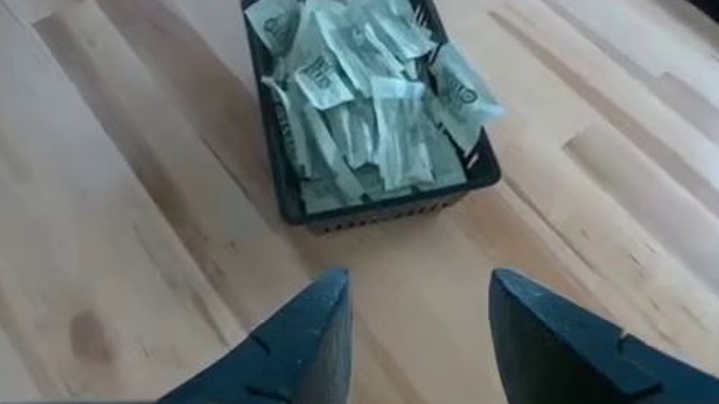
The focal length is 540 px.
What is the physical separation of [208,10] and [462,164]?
219 mm

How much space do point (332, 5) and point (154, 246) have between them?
0.571 feet

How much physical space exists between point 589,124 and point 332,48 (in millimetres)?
179

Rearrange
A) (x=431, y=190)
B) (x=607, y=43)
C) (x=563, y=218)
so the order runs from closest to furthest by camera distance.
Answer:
(x=431, y=190) → (x=563, y=218) → (x=607, y=43)

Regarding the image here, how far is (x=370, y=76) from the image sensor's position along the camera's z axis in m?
0.29

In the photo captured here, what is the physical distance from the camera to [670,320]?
0.967 ft

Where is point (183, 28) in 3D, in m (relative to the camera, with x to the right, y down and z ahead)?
(-0.122, -0.121, 0.375)

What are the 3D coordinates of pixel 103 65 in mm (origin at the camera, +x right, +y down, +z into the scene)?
(-170, -91, 360)

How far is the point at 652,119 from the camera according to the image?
354mm

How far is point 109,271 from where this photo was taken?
299mm

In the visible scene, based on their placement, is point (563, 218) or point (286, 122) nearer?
point (286, 122)

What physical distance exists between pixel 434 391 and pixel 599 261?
0.12 metres

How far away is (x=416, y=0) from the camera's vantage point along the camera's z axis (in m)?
0.33

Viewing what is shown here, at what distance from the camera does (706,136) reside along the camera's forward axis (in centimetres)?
35.0

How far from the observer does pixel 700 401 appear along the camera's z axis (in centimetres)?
5.7

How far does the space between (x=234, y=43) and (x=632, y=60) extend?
282 mm

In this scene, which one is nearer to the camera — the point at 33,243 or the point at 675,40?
the point at 33,243

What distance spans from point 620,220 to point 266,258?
21.3 cm

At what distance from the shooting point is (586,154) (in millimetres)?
341

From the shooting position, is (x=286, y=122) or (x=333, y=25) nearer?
(x=286, y=122)

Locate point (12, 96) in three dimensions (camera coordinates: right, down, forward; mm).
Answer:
(-221, -67, 347)

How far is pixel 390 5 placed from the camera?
0.32m

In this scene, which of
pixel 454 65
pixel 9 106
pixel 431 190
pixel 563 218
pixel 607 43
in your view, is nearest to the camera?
pixel 431 190
